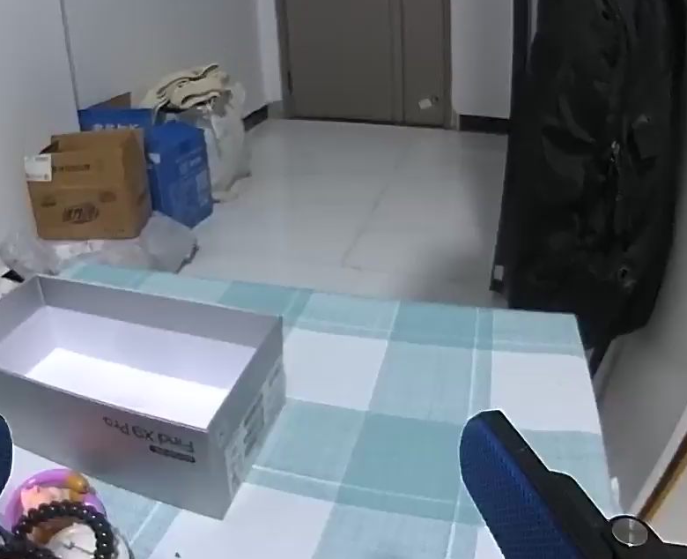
Question: What is the distance between the camera and the point at <622, 348>?
Answer: 2.0 ft

Question: Is it the point at <451, 167> or the point at <530, 440> that's closer to the camera?
Answer: the point at <530, 440>

Question: Give me the range from the camera to the point at <447, 406>.
Answer: 1.0 ft

Question: how far away is the point at <235, 42> from the camera in this shot
Answer: 7.2 ft

Question: What's the z-distance of the point at <291, 231> from the camera?
Answer: 5.0 ft

Question: Compute the depth of the point at <508, 88> in camera coordinates.
Answer: 7.6 ft

